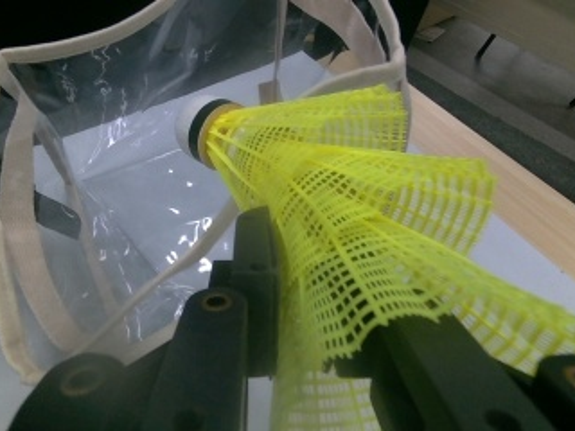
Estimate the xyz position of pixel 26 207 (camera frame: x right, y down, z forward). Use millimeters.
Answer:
(-166, -5, 234)

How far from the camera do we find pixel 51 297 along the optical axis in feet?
0.727

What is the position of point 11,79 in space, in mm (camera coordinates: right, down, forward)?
(-161, -79, 214)

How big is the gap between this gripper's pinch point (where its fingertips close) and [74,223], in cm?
22.9

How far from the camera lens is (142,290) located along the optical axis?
312 mm

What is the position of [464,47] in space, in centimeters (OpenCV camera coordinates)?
(80.8, -77.3, 185.1)

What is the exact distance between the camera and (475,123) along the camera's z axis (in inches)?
60.83

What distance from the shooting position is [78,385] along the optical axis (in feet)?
0.172

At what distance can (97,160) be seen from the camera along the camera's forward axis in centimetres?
40.6

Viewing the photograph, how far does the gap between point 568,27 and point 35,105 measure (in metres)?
1.534

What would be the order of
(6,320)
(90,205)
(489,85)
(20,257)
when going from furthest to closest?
(489,85) > (90,205) > (20,257) > (6,320)

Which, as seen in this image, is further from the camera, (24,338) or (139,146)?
(139,146)

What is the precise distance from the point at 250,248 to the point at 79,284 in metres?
0.299

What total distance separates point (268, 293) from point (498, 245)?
35.4cm

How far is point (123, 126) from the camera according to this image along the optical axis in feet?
1.420

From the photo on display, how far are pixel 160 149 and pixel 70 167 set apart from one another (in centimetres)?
9.4

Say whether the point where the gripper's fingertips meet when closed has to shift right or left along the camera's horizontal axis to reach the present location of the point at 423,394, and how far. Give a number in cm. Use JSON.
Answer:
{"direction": "right", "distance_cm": 1.8}

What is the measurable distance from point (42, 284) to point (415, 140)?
419 millimetres

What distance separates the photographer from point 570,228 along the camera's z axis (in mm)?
415

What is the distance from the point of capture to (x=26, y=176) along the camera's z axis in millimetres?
236

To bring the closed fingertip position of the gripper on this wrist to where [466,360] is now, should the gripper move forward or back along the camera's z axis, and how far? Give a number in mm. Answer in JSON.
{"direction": "back", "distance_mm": 55}

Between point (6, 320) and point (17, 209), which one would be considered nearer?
point (6, 320)

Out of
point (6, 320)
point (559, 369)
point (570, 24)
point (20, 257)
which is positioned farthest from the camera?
point (570, 24)

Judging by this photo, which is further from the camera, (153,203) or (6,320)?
(153,203)

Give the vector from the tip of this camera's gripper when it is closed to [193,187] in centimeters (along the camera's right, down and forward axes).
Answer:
(-9.6, -3.5, 27.9)

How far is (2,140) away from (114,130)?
0.216 m

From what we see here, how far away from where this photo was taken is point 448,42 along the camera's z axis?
187.3cm
